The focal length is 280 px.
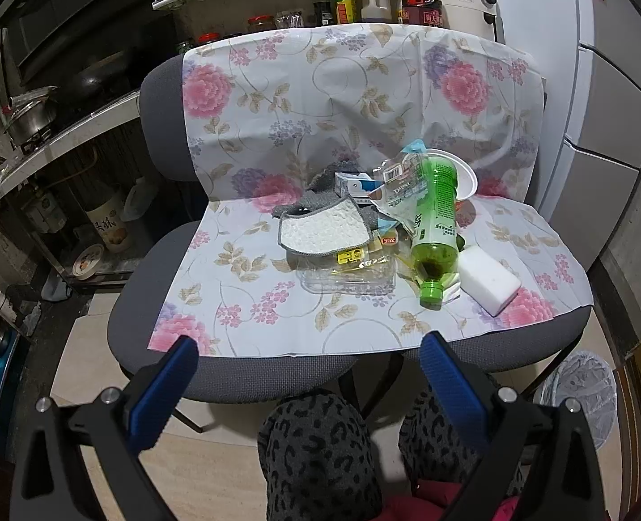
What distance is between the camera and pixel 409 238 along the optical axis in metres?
0.423

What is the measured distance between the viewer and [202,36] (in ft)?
1.995

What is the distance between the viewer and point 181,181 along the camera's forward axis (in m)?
0.531

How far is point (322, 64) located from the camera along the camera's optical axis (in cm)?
38.4

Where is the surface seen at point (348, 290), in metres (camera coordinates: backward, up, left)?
(-0.366, -0.040, -0.037)

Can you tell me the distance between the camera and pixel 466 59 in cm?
37.2

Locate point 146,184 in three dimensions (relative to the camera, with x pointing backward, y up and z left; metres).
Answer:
(-0.896, 0.301, 0.677)

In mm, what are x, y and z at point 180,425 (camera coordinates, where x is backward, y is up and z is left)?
(-640, -498, 416)

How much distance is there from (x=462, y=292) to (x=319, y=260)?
0.211 m

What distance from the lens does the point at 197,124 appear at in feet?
1.443

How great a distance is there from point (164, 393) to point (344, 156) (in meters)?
0.493

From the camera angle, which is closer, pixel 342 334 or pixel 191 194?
pixel 342 334

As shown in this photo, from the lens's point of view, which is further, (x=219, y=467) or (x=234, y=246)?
(x=219, y=467)

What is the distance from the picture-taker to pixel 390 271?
0.383 meters

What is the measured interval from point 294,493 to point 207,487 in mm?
535

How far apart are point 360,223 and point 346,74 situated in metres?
0.264

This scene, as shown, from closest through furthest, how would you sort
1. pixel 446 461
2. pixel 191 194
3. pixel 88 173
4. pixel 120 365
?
pixel 446 461, pixel 120 365, pixel 191 194, pixel 88 173

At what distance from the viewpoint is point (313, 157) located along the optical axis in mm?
485

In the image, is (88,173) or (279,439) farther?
(88,173)

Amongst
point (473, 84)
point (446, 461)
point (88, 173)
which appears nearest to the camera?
point (446, 461)

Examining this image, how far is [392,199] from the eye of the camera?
0.394 metres

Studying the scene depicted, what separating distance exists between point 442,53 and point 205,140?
48.7 centimetres

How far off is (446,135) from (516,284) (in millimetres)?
312
